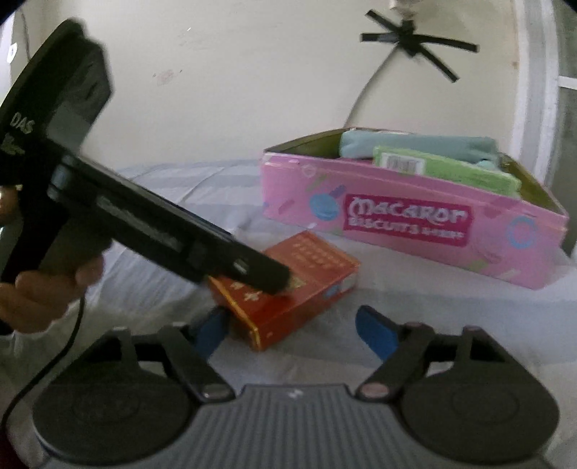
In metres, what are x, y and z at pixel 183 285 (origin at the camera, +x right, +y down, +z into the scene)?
(-0.090, 0.027, 0.202)

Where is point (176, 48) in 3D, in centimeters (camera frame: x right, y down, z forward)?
(-26.5, -45.3, 42.8)

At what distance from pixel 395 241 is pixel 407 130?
35.4cm

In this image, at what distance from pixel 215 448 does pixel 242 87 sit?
1.882 feet

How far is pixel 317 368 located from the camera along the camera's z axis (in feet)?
0.46

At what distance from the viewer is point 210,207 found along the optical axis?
1.045 ft

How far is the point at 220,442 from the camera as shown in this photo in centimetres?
4.0

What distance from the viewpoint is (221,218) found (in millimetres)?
294

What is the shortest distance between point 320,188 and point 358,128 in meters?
0.31

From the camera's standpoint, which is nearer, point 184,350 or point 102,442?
point 102,442

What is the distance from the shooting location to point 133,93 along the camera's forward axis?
1.630 feet

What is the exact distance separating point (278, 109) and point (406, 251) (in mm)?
406

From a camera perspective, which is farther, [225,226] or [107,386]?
[225,226]

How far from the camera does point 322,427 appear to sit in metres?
0.04

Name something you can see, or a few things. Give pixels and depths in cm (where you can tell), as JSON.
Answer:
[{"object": "pink macaron biscuit box", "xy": [408, 224], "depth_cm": 21.0}, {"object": "red box", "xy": [292, 291]}]

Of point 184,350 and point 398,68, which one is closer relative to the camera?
point 184,350

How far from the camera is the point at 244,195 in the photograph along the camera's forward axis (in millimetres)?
346

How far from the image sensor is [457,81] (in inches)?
14.83
